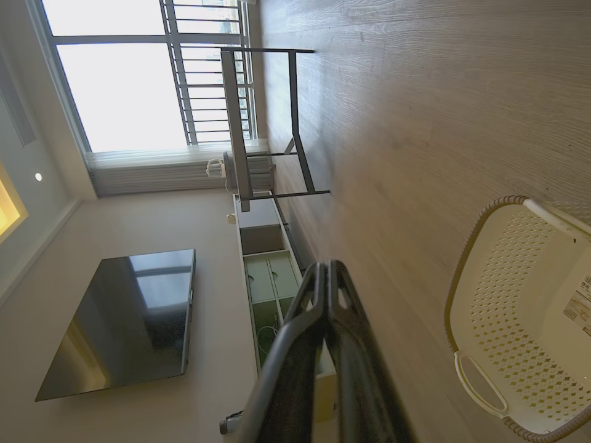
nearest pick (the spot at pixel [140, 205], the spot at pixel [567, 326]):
The spot at pixel [567, 326]
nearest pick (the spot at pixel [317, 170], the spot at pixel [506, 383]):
The spot at pixel [506, 383]
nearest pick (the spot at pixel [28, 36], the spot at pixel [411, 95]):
The spot at pixel [411, 95]
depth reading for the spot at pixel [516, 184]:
20 inches
